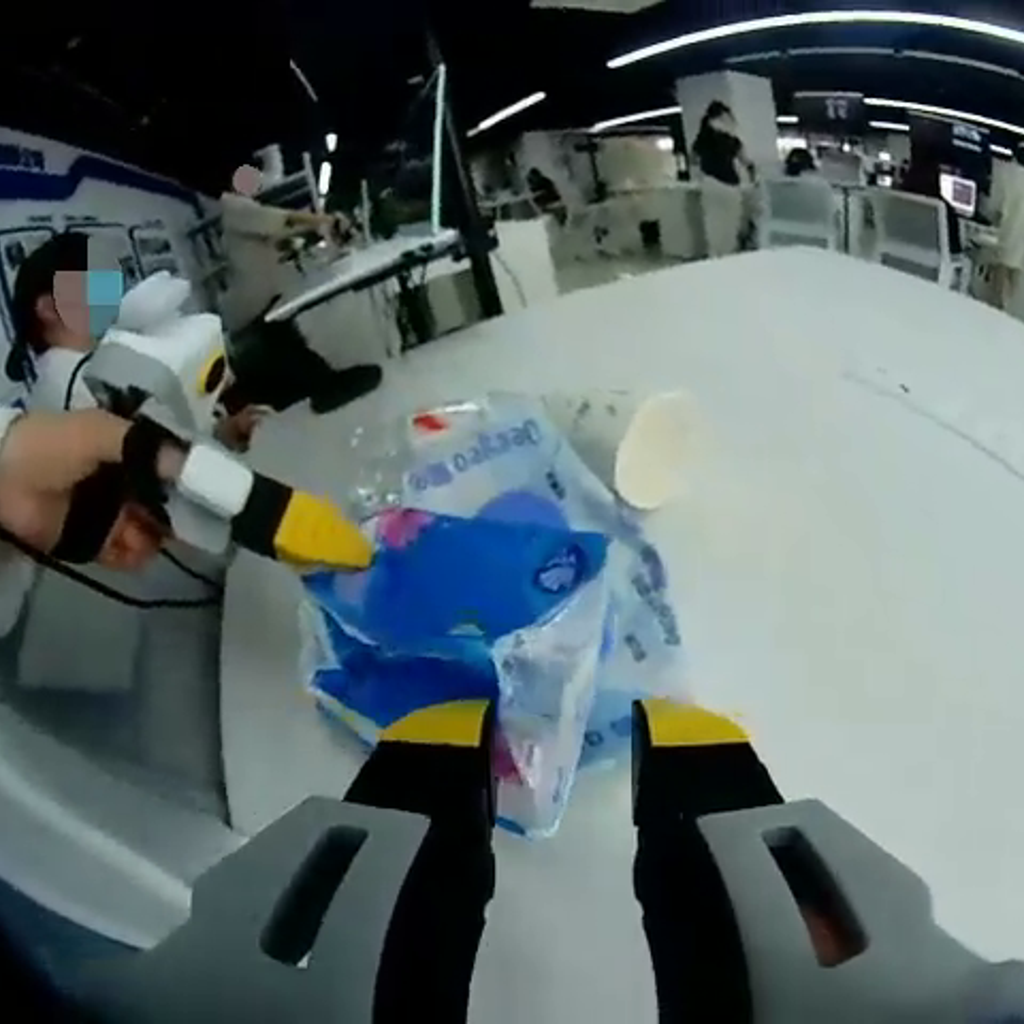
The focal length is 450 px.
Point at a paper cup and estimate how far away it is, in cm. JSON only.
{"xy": [636, 438], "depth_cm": 23.4}
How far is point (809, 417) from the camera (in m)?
0.31
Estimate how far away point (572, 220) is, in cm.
405.0
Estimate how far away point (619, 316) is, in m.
0.55
